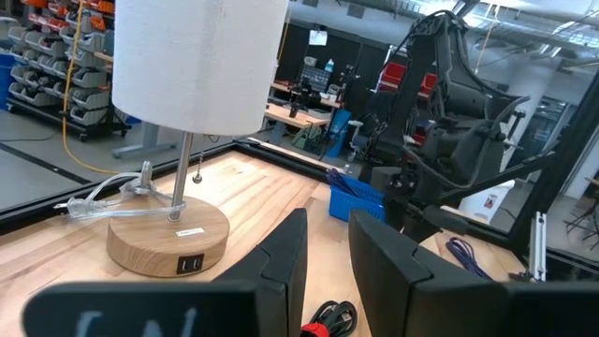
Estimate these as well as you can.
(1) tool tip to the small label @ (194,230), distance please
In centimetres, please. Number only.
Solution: 30.0
